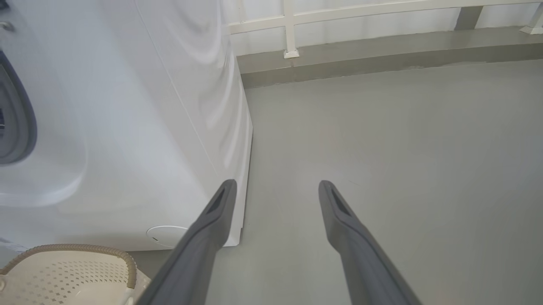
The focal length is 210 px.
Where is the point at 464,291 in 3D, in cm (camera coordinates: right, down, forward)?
(33.2, 20.9, 33.9)

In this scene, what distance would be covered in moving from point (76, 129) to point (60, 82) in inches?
2.26

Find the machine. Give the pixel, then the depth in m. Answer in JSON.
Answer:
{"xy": [148, 127], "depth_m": 0.216}

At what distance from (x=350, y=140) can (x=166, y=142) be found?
576 millimetres

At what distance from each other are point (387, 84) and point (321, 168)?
1.869 feet

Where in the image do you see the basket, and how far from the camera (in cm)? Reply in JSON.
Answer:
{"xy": [76, 267], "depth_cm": 39.0}

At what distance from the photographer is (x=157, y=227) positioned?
1.227 feet

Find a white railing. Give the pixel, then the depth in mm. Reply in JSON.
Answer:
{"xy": [290, 29], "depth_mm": 962}

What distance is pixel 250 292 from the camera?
0.40 m

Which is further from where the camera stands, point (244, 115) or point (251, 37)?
point (251, 37)

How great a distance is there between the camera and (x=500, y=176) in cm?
48.3

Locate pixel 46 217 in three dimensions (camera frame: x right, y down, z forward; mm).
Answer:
(-405, 86, 353)

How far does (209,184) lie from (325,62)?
2.827 ft

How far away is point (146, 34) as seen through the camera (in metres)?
0.20

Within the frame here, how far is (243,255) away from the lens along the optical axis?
1.492 feet

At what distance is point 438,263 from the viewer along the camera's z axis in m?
0.38

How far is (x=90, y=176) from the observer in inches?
10.68

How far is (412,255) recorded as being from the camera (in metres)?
0.40

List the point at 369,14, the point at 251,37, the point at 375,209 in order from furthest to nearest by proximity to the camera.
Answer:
the point at 251,37 → the point at 369,14 → the point at 375,209

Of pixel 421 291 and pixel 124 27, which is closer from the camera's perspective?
pixel 124 27
